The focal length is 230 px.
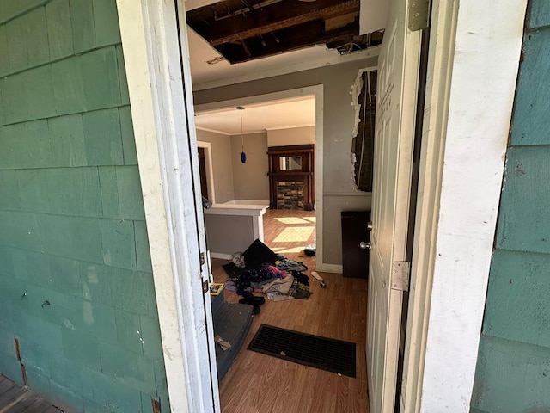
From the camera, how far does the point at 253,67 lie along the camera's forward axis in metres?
2.90

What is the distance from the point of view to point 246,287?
269cm

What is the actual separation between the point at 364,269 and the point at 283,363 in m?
1.65

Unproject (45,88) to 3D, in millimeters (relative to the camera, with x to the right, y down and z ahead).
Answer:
(-926, -478, 947)

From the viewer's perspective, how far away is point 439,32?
0.53 meters

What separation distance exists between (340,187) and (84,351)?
8.83ft

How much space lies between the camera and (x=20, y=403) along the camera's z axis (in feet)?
4.66

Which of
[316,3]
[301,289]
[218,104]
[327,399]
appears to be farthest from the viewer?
[218,104]

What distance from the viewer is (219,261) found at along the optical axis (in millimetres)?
3602

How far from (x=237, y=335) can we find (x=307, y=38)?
2655mm

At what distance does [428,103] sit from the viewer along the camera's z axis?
58 centimetres

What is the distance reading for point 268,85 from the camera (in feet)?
9.91

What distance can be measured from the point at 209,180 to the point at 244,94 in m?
4.28

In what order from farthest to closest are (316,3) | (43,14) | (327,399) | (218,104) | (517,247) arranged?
(218,104) → (316,3) → (327,399) → (43,14) → (517,247)

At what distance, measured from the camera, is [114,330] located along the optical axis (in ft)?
3.47

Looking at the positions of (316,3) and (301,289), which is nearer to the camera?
(316,3)

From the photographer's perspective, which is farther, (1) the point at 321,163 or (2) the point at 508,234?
(1) the point at 321,163

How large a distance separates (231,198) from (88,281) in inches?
285

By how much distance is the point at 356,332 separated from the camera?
1.97 meters

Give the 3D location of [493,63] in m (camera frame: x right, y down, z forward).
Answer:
(0.45, -0.29, 0.48)

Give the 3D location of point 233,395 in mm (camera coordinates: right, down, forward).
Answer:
(-263, 1189, 1477)

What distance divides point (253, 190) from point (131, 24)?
24.4 feet
